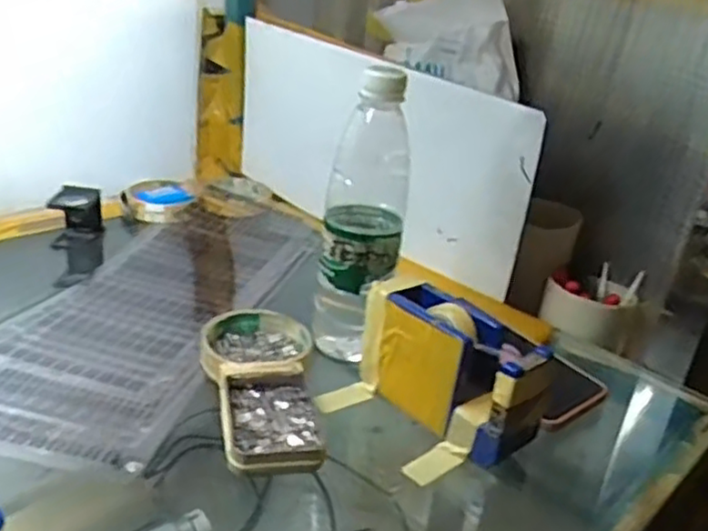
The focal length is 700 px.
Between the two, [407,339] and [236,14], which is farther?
[236,14]

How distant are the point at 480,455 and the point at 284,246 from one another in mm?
368

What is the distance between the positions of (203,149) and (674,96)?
56.9 centimetres

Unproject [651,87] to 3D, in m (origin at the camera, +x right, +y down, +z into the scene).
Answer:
(0.279, -0.167, 0.659)

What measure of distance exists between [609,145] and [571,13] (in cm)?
14.1

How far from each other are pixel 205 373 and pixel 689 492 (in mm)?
750

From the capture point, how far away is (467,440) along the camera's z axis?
0.473 meters

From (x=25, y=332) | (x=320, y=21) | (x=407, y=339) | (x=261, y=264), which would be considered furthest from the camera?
(x=320, y=21)

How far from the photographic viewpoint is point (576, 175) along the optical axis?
754mm

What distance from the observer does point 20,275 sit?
0.732m

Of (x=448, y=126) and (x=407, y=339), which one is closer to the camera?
(x=407, y=339)

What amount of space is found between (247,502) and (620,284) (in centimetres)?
42.7

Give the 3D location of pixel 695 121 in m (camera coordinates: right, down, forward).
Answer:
(0.299, -0.126, 0.615)

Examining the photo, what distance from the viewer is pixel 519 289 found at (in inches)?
27.06

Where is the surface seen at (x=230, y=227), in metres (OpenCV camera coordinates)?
(-0.137, -0.042, 0.779)

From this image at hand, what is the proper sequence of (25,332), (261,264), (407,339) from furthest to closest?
(261,264)
(25,332)
(407,339)

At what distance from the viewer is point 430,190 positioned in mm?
711

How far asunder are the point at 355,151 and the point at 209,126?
1.486ft

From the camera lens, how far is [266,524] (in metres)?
0.644

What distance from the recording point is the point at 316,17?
1038 mm

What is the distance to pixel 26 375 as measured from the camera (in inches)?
19.75

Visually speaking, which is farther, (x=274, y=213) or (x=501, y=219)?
(x=274, y=213)

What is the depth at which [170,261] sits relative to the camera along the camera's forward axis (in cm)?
69.6
